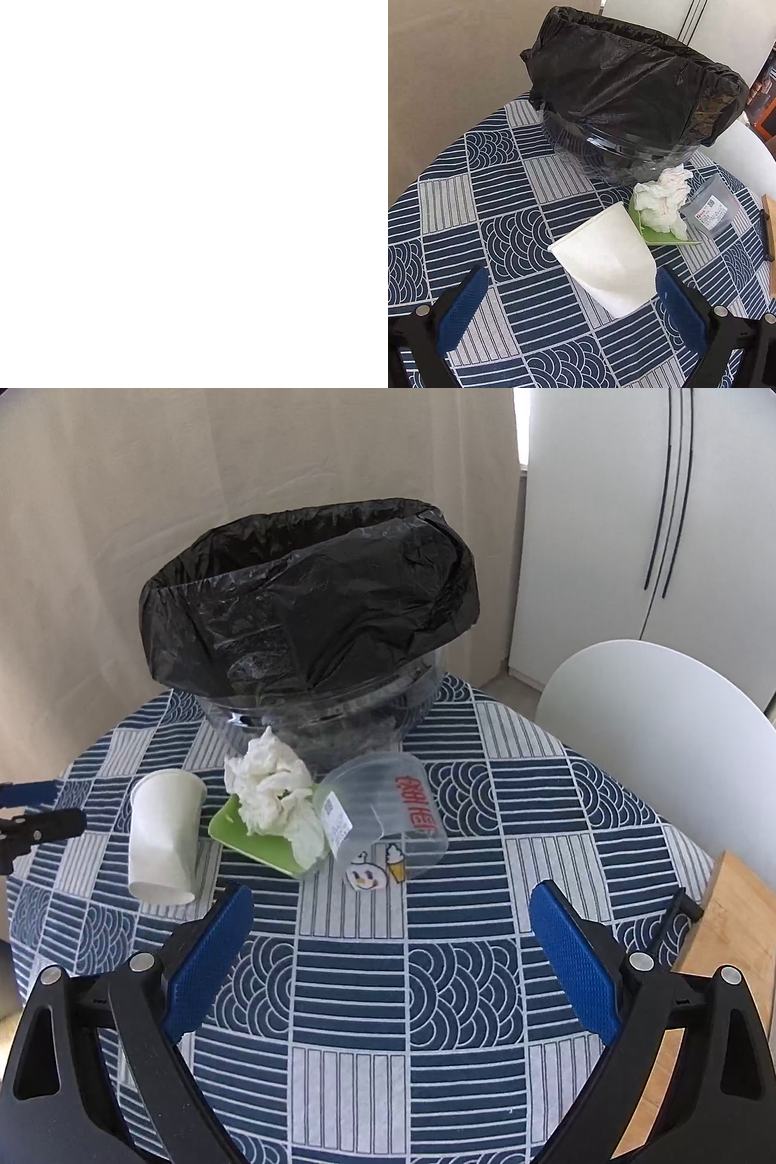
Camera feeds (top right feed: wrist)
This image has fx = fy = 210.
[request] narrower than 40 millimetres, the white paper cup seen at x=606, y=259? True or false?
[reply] False.
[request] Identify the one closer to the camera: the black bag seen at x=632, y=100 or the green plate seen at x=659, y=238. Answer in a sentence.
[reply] Looking at the black bag seen at x=632, y=100 and the green plate seen at x=659, y=238, what sits nearer the lens is the black bag.
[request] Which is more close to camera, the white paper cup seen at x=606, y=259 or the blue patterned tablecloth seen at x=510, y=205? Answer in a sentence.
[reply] Looking at the white paper cup seen at x=606, y=259 and the blue patterned tablecloth seen at x=510, y=205, what sits nearer the lens is the white paper cup.
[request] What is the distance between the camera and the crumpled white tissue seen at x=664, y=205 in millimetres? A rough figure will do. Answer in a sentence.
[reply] Along the camera's viewing axis, the crumpled white tissue seen at x=664, y=205 is 211 millimetres out.
